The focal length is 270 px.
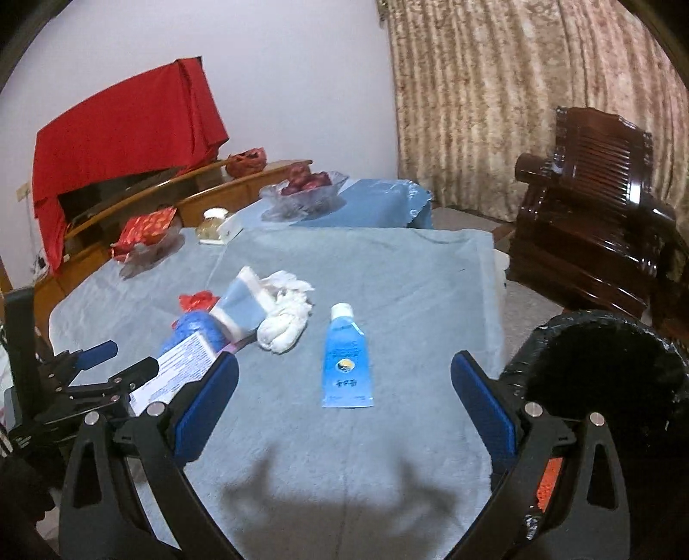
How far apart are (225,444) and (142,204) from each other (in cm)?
136.3

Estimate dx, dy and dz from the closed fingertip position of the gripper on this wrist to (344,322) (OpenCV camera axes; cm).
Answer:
(-0.2, 1.0, 17.4)

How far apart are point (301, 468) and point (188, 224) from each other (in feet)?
4.440

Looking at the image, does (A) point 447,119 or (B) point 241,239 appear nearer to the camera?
(B) point 241,239

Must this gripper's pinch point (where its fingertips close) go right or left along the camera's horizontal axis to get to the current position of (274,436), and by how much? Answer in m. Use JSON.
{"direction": "left", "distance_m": 0.065}

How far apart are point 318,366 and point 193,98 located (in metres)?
1.444

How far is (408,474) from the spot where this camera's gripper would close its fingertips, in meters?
0.127

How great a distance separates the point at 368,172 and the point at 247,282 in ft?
7.245

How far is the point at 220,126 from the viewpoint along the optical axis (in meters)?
1.139

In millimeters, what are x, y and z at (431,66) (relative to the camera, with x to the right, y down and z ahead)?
(728, -1828, 1591)

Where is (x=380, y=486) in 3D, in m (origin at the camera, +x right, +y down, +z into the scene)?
(0.027, 0.157, 0.157)

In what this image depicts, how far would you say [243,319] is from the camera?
0.965ft

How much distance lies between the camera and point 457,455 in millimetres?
164

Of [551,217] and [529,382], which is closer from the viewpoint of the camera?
[529,382]

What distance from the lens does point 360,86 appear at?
182.1cm

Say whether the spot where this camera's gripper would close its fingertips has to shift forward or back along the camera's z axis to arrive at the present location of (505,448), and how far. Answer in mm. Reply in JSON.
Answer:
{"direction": "back", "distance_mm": 75}

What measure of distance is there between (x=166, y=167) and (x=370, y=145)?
5.643 ft

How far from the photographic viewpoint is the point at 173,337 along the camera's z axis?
0.913ft

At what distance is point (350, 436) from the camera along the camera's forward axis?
20.0 centimetres

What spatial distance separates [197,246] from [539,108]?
2.102 metres

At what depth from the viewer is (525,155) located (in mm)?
888

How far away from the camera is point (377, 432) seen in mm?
200

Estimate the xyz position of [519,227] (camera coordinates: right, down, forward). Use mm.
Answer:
(816, -255, 1021)

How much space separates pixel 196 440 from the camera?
63mm

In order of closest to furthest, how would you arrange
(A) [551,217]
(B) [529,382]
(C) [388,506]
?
1. (C) [388,506]
2. (B) [529,382]
3. (A) [551,217]

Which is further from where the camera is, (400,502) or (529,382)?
(529,382)

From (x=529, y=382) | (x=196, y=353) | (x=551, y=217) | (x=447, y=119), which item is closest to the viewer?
(x=529, y=382)
